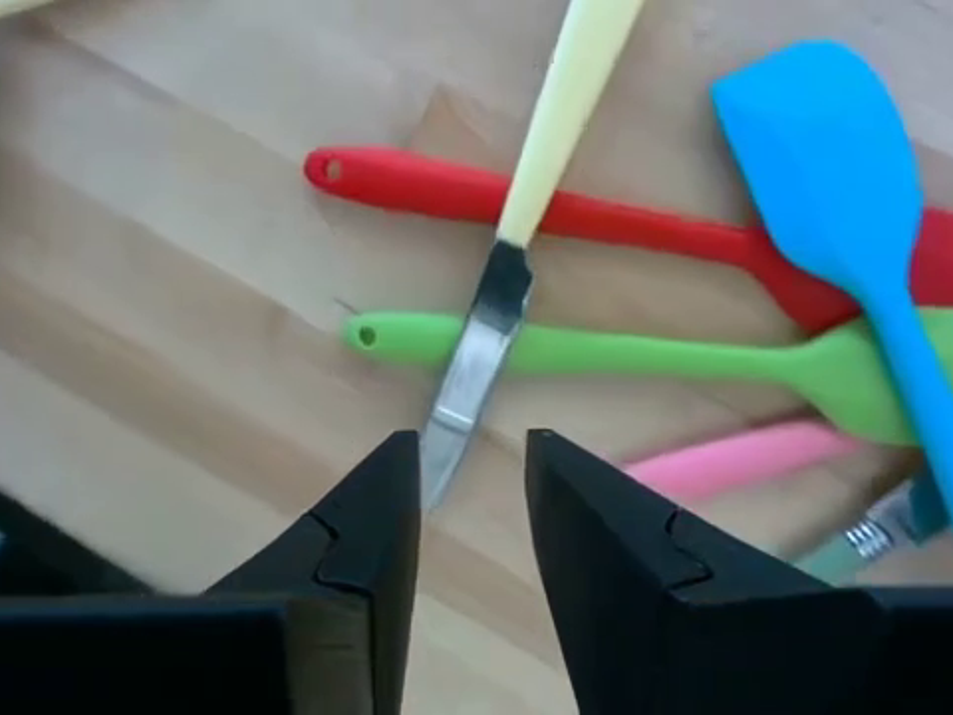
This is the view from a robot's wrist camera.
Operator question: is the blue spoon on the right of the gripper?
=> Yes
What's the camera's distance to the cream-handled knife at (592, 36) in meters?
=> Around 0.181 m
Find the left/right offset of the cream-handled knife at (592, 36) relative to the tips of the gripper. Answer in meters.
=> Right by 0.036 m
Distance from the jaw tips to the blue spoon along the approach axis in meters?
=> Around 0.086 m
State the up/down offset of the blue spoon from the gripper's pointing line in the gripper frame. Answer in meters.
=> Up by 0.056 m
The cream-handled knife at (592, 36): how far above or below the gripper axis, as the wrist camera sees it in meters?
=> Up by 0.076 m
